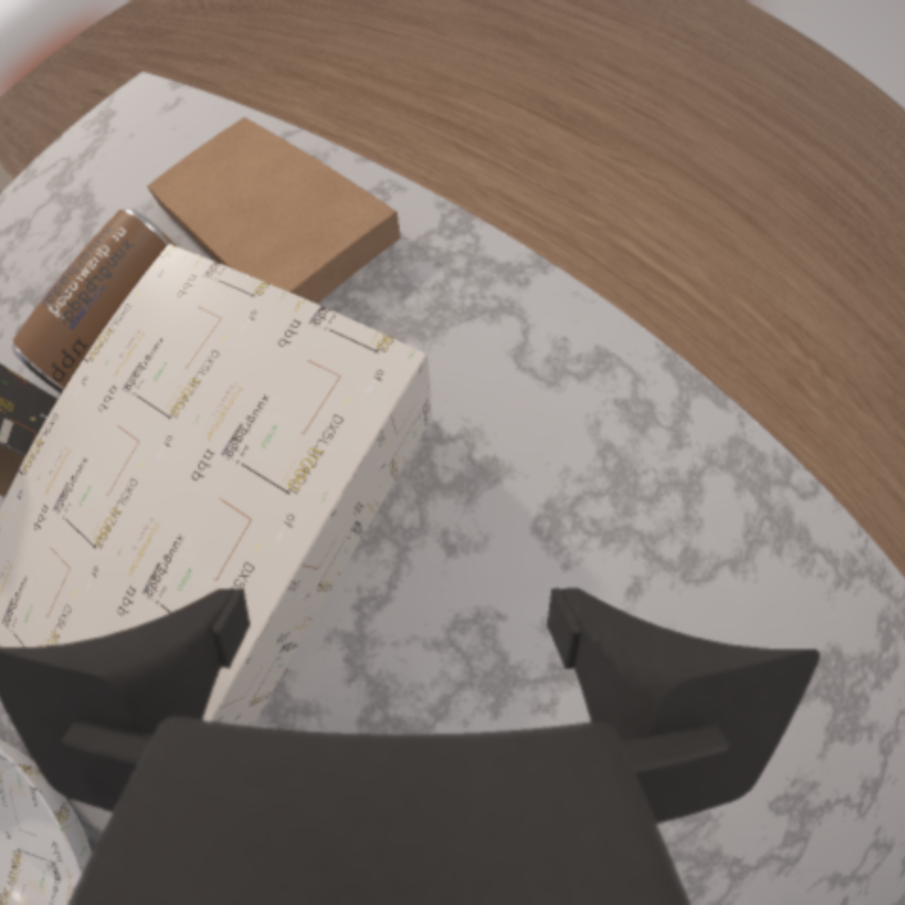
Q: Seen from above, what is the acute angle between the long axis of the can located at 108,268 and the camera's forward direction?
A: 31 deg
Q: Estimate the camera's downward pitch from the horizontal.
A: 74 deg
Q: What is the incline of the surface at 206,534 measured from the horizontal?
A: 0 deg
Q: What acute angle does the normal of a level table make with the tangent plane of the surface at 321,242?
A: 90 deg
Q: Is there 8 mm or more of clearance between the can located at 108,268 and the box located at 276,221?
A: Yes
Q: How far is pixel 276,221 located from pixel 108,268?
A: 112 mm
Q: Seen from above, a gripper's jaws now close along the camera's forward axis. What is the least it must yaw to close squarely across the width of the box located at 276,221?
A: 45 deg
